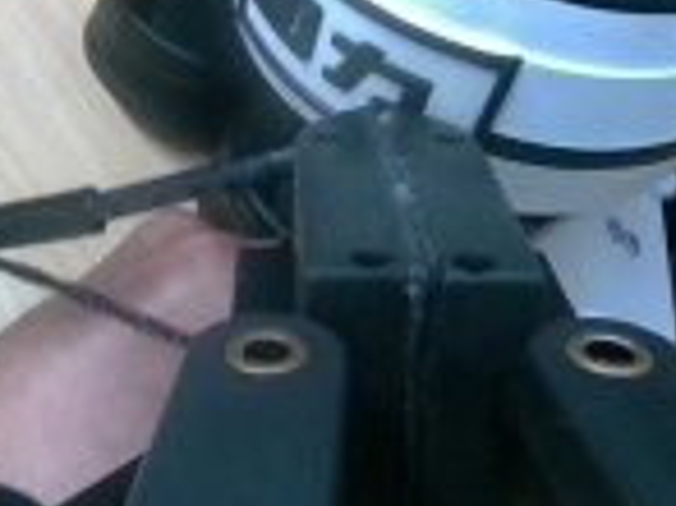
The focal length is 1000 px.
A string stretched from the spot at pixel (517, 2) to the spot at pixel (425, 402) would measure 6.5 centimetres.
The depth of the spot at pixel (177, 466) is 6.3 centimetres.
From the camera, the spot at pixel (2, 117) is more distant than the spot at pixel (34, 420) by 13.1 centimetres.
